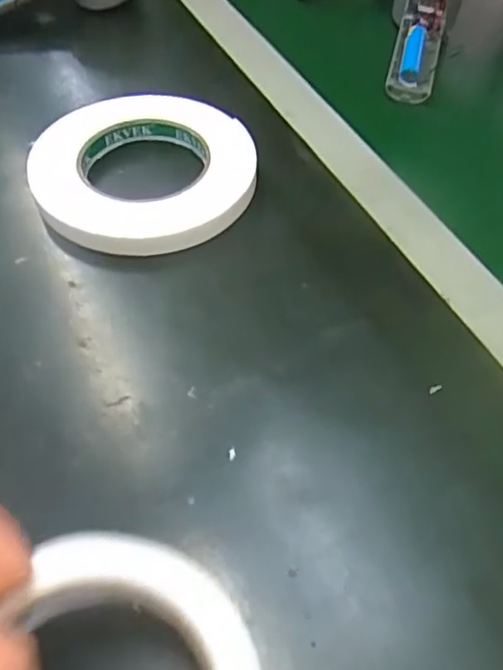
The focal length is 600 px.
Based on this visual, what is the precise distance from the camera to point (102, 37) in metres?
0.493

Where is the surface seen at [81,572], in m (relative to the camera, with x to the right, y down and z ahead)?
(-0.054, 0.076, 0.196)

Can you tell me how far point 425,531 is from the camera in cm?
26.0

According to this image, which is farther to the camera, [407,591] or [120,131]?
[120,131]

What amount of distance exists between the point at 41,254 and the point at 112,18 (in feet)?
0.863

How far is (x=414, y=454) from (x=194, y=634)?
0.137m

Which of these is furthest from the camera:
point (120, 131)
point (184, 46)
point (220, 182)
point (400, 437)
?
point (184, 46)

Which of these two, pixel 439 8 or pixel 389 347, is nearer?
pixel 389 347

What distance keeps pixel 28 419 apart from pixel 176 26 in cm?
34.3

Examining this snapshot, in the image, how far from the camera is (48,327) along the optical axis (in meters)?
0.321

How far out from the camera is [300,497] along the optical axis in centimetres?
26.9

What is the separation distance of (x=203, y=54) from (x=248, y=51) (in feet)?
0.128

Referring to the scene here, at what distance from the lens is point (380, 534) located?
10.24 inches

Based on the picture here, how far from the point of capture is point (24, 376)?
0.304 meters

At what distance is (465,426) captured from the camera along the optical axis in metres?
0.282

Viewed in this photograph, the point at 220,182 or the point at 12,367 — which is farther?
the point at 220,182

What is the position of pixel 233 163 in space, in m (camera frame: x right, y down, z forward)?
(-0.011, -0.106, 0.373)

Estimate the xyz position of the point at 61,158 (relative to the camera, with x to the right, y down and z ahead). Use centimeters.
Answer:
(-11.4, -10.6, 37.0)

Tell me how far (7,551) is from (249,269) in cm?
20.3

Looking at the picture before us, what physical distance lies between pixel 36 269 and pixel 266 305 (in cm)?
13.1

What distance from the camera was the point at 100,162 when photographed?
40.3cm

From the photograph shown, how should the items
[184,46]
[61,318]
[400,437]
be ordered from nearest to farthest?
[400,437] → [61,318] → [184,46]

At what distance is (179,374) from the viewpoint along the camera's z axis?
0.306 meters
